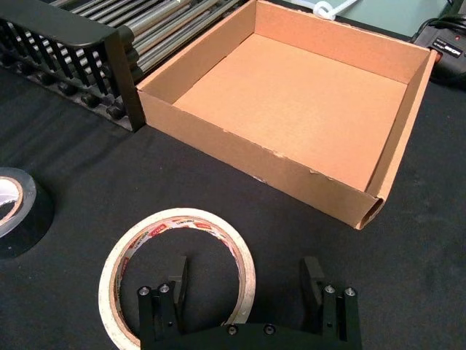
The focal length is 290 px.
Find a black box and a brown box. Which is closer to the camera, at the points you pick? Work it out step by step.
Black box: pixel (73, 30), depth: about 18.6 cm
Brown box: pixel (240, 156), depth: about 21.7 cm
Compare the depths: 18.6 < 21.7
Answer: black box
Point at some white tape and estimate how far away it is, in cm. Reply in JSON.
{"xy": [191, 217], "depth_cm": 19.7}
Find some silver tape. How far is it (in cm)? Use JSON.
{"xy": [18, 211], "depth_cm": 17.7}
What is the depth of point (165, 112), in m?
0.231
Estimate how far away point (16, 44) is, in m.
0.270
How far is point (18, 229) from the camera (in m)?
0.174
